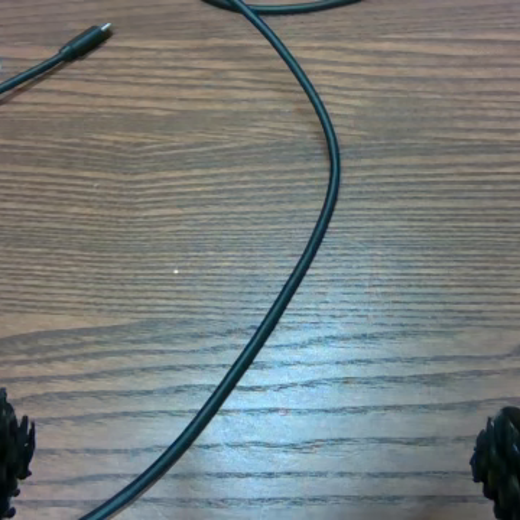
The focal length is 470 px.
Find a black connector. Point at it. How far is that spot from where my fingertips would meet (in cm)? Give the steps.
Where the fingertips would meet: pixel (263, 430), depth ≈ 9.5 cm
Black connector: pixel (84, 44), depth ≈ 26.0 cm
Ahead = object depth - fingertip depth = 26.0 - 9.5 = 16.5 cm
Right of the fingertips ≈ -10.0 cm
Down from the fingertips ≈ -15.4 cm
Straight-line distance = √(ahead² + right² + down²) = √(16.5² + (-10.0)² + (-15.4)²) = 24.7 cm
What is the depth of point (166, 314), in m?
0.194
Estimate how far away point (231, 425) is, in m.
0.174
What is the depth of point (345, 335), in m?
0.184
